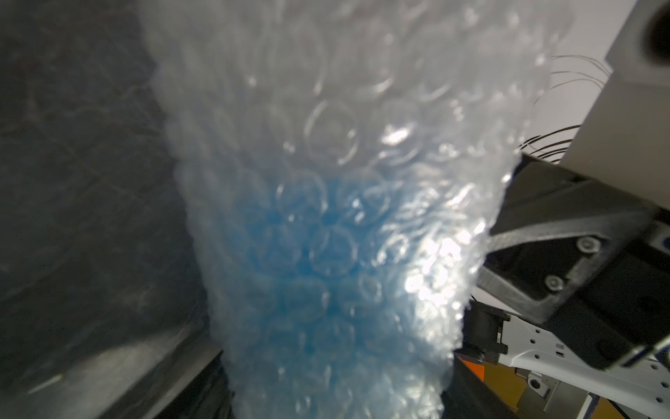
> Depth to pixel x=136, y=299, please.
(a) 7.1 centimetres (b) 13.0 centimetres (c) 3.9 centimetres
a
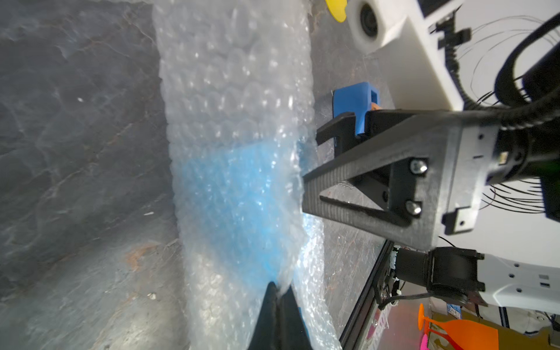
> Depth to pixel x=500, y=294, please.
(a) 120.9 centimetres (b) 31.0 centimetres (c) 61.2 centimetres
b
